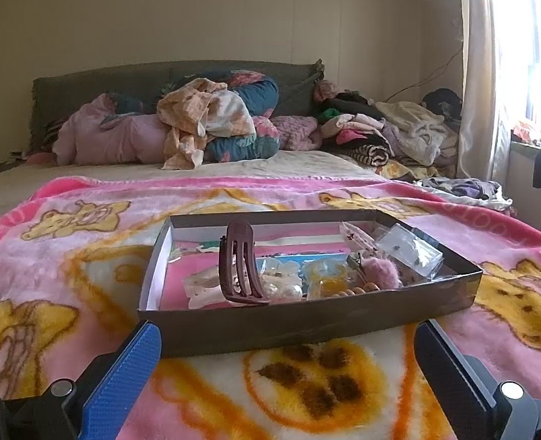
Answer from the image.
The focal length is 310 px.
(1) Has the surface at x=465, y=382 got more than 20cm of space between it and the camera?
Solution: No
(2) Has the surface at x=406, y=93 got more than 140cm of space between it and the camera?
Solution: Yes
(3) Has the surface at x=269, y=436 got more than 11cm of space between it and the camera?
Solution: Yes
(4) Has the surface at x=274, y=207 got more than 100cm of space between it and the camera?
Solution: No
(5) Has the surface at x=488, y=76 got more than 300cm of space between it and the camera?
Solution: No
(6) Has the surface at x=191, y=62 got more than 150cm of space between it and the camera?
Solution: Yes
